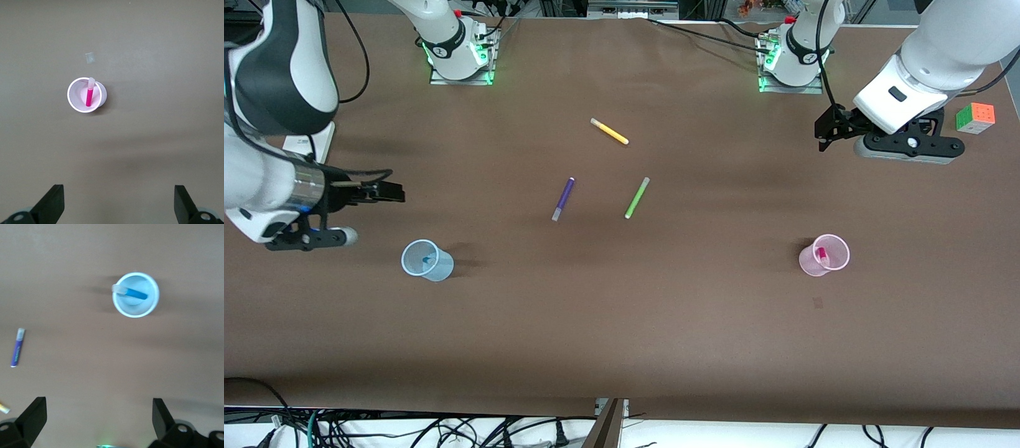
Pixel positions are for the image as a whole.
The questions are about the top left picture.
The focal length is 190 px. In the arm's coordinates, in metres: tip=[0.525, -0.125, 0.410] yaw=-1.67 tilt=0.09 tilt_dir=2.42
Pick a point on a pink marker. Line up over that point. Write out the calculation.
Pink marker: at (88, 94)
Where the gripper would land: (135, 116)
Error right in the picture ≈ -0.124 m
Error up in the picture ≈ 0.072 m
Picture right, in the arm's axes = (cos(yaw), sin(yaw)) = (cos(-1.67), sin(-1.67)) = (-0.099, -0.995)
Picture up, in the arm's axes = (-sin(yaw), cos(yaw)) = (0.995, -0.099)
Move = error right · picture right + error up · picture up = -0.124 · (-0.099, -0.995) + 0.072 · (0.995, -0.099) = (0.084, 0.116) m
New position = tip + move = (0.525, -0.125) + (0.084, 0.116) = (0.609, -0.009) m
Length of the move = √(0.084² + 0.116²) = 0.143 m
Lined up before moving (within 0.02 m)? 0.143 ≥ 0.02, so no
